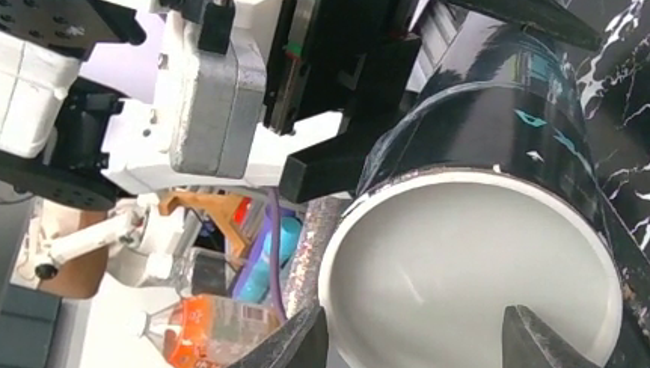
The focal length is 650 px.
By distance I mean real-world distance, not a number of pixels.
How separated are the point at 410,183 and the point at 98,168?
0.45 metres

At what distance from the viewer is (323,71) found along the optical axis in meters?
0.28

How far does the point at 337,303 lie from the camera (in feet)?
0.49

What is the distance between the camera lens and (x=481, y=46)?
240mm

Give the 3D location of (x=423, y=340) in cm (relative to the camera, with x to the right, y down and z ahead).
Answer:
(2.3, 3.7, 14.9)

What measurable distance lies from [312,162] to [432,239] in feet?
0.45

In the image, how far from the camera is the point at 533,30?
0.27 meters

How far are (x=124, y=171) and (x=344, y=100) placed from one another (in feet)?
0.92

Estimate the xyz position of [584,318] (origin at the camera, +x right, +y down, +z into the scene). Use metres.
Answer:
(0.057, 0.030, 0.136)

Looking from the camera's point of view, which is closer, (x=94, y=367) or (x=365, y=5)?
(x=365, y=5)

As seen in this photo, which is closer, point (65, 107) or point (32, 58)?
point (32, 58)

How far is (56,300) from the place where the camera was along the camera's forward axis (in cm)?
257.2

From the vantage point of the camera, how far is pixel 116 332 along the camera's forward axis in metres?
2.40

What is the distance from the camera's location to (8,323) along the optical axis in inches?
96.63

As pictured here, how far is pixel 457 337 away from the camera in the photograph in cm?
14.7

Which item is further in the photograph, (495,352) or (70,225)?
(70,225)

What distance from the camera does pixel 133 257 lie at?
5.180ft

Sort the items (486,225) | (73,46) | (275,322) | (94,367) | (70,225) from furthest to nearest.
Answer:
(94,367)
(70,225)
(275,322)
(73,46)
(486,225)

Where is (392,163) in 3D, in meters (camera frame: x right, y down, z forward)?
(0.016, -0.004, 0.148)

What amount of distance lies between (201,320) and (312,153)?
0.56 meters

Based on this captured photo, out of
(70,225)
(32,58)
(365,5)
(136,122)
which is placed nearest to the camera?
(365,5)

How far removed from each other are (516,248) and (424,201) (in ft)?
0.07

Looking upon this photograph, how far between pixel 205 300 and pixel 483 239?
0.72m
